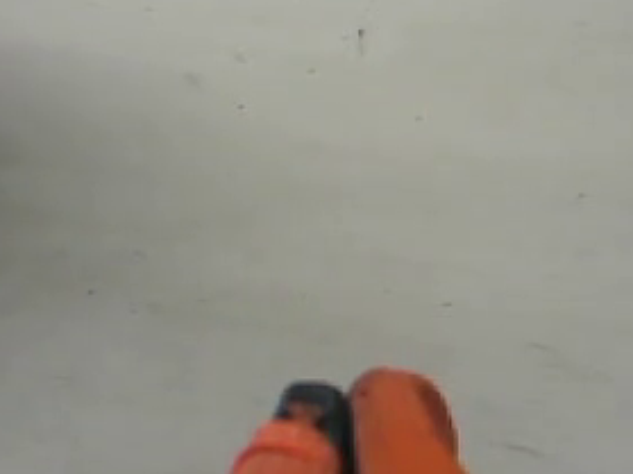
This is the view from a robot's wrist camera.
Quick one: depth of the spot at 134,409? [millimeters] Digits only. 353
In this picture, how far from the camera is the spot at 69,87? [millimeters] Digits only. 495
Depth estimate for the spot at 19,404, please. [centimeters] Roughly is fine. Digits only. 36
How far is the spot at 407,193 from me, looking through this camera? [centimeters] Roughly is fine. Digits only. 43
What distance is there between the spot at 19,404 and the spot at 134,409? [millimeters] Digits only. 36
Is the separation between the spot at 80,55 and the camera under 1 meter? yep
